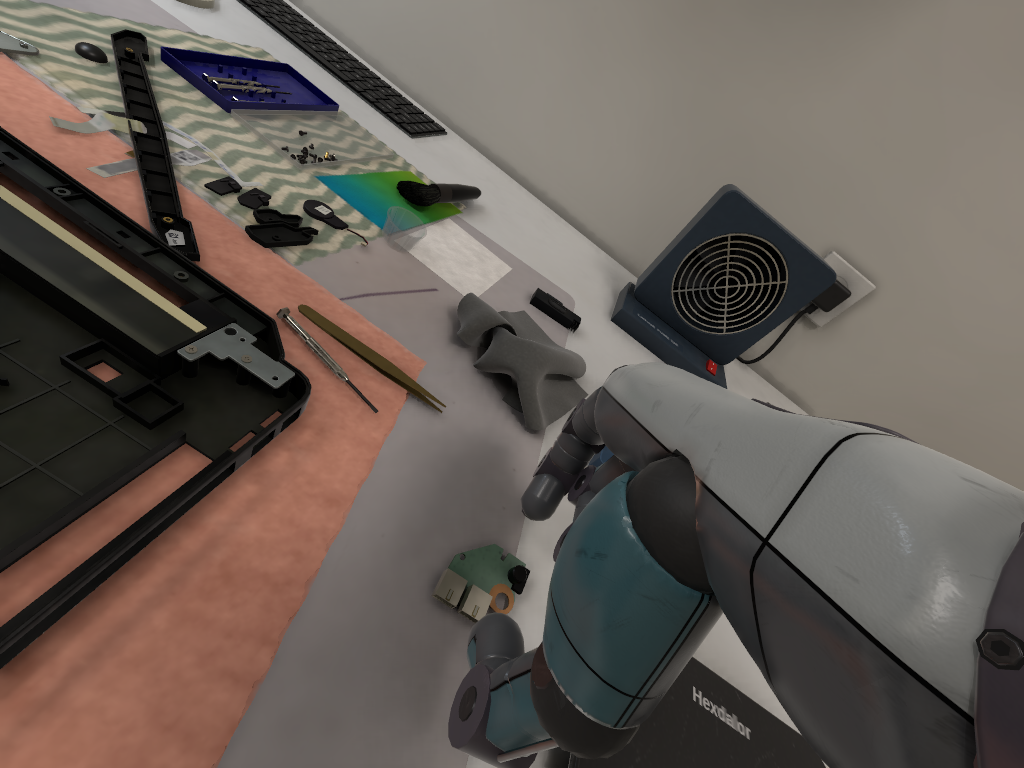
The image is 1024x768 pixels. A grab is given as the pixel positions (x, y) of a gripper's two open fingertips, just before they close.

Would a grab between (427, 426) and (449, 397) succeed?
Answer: No

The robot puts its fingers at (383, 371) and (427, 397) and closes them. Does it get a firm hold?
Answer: No

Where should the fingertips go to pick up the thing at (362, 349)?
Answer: [[366, 380], [395, 356]]

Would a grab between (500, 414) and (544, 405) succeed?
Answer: Yes

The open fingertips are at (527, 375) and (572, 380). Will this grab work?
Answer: No

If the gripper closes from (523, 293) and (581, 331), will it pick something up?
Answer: Yes

